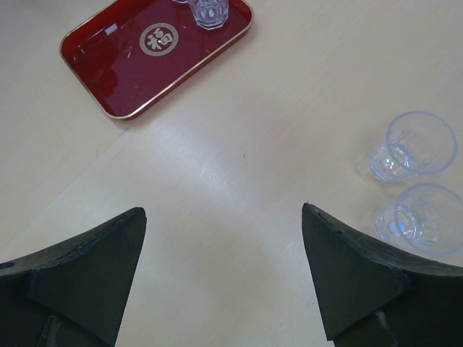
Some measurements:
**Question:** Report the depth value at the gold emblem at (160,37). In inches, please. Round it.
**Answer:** Approx. 16 in.

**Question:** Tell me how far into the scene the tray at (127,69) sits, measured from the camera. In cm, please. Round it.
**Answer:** Approx. 39 cm.

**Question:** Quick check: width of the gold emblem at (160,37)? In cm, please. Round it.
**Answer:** Approx. 6 cm.

